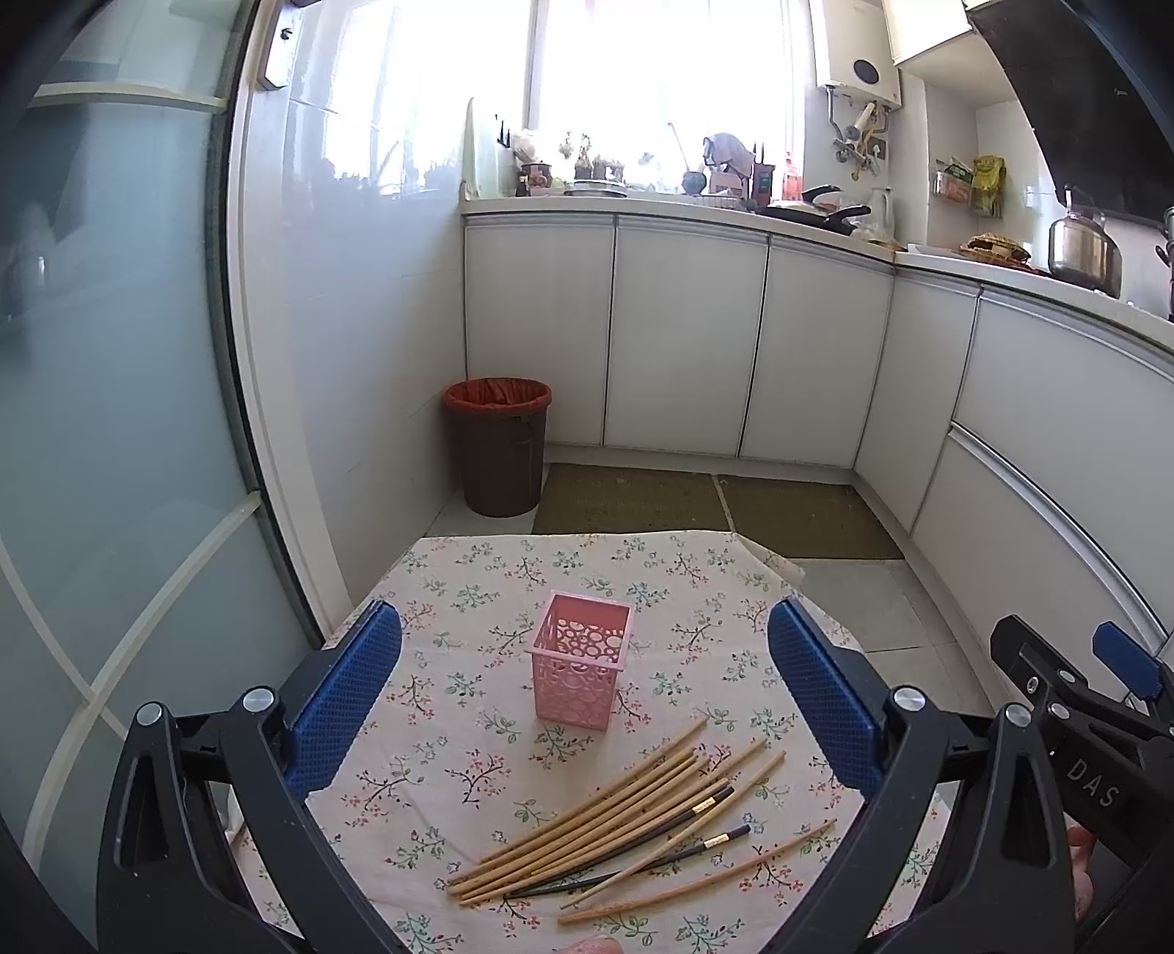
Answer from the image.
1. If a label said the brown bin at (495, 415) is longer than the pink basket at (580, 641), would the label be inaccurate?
No.
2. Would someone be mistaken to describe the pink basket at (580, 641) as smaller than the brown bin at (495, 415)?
No.
